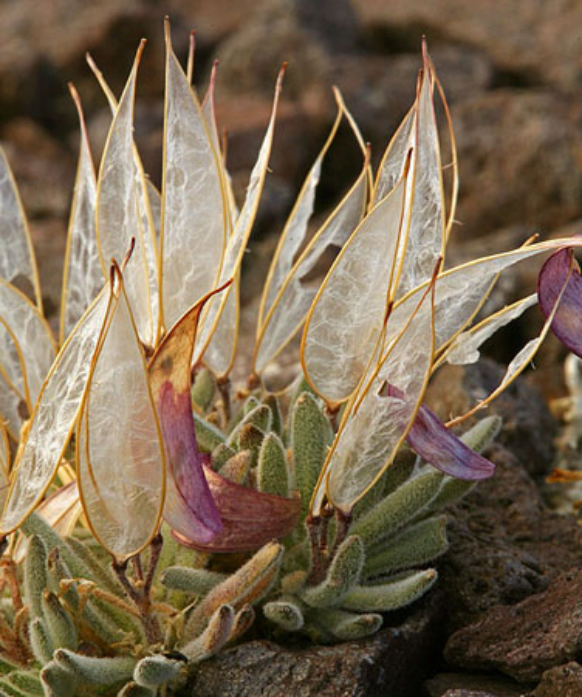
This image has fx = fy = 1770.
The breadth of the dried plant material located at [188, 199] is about 0.005 m.
